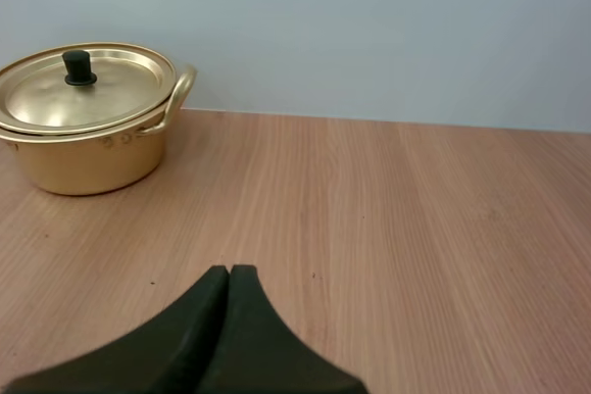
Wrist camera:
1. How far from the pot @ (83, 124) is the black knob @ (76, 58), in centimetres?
7.2 cm.
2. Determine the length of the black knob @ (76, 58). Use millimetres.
30 mm.
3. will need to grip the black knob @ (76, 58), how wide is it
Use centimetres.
2.0 cm.
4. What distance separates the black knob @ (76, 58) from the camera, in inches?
13.5 in.
